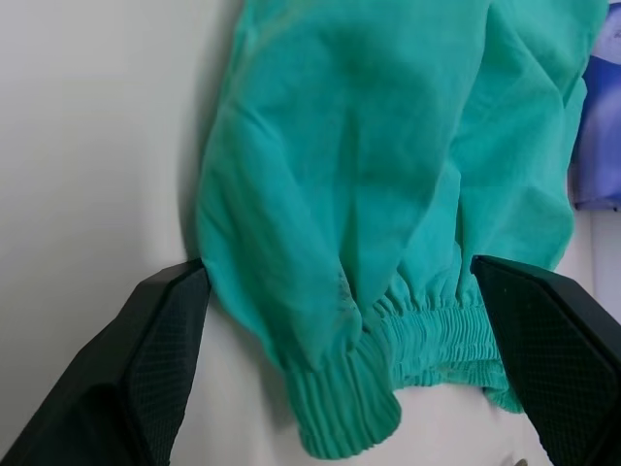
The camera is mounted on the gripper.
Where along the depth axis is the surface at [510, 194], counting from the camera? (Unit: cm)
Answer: 15.6 cm
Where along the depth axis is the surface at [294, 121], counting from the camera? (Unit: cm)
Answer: 8.8 cm
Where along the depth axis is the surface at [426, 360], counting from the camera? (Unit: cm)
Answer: 13.3 cm
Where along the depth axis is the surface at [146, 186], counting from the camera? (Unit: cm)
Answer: 8.9 cm
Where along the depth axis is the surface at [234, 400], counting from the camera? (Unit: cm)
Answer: 10.3 cm
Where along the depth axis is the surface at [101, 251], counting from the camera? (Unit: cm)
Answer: 8.3 cm
